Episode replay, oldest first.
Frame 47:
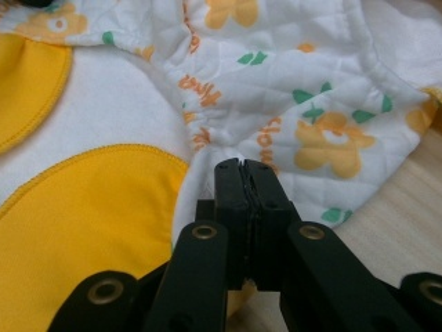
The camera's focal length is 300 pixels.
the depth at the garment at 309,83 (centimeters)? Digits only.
12.7

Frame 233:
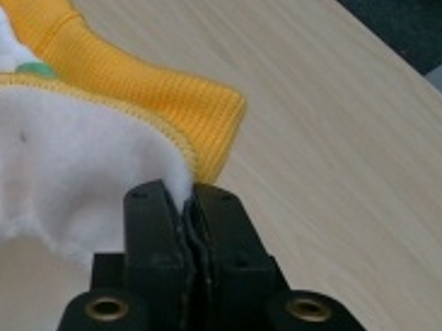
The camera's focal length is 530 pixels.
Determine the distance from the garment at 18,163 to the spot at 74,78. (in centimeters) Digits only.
3.4

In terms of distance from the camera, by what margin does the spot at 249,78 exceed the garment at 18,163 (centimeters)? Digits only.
25.3

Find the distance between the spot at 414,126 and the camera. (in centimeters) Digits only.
37.0

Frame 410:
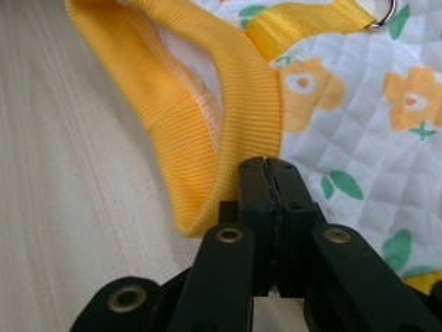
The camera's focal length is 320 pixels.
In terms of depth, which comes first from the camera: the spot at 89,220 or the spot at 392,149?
spot at 392,149

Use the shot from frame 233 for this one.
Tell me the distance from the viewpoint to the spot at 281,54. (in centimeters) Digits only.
36.8

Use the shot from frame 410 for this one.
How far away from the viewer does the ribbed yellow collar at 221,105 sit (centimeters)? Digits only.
9.9

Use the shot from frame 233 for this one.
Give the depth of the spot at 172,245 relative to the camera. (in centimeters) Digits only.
7.8

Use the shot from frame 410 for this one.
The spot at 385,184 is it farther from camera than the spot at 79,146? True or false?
false

